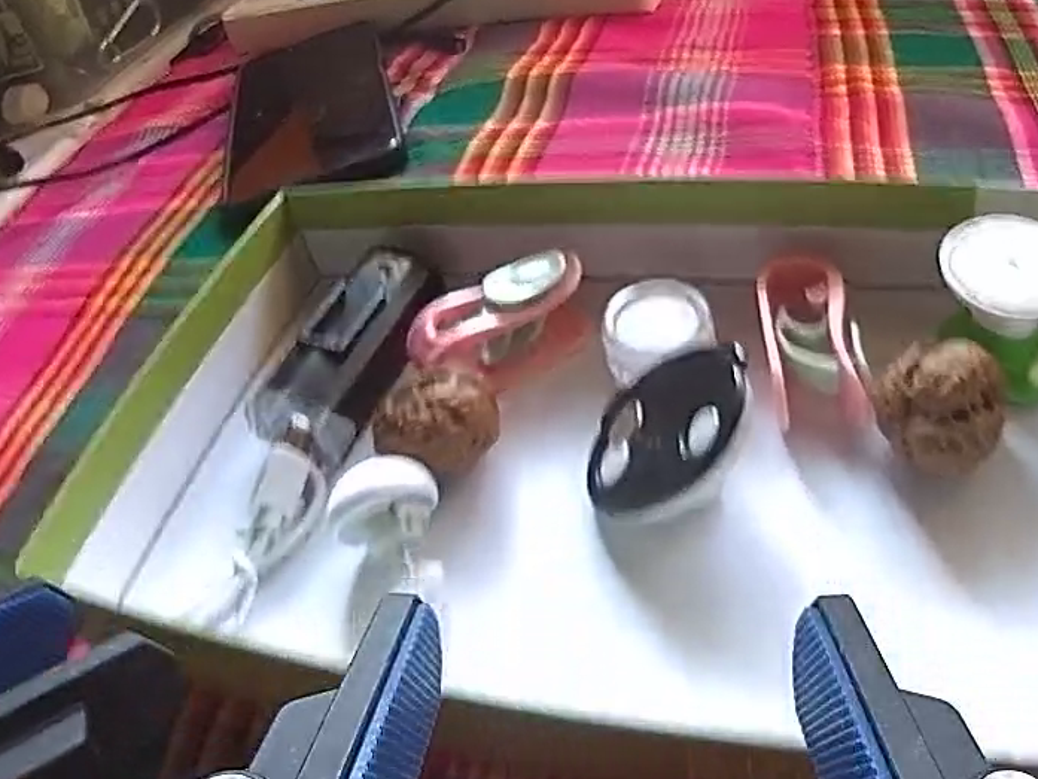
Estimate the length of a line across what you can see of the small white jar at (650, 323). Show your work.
Actual size ~ 2.8 cm
Edge pixels: (602, 347), (704, 298)
Size in pixels = sqrt((704 - 602)**2 + (347 - 298)**2) = 113 px
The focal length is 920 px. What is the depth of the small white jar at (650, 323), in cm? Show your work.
Depth = focal length * actual size / size in pixels = 920 * 2.8 / 113 = 22.8 cm
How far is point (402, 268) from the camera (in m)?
0.252
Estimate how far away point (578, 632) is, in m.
0.185
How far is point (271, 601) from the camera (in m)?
0.203
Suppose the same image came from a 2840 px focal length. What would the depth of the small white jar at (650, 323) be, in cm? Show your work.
Depth = focal length * actual size / size in pixels = 2840 * 2.8 / 113 = 70.4 cm
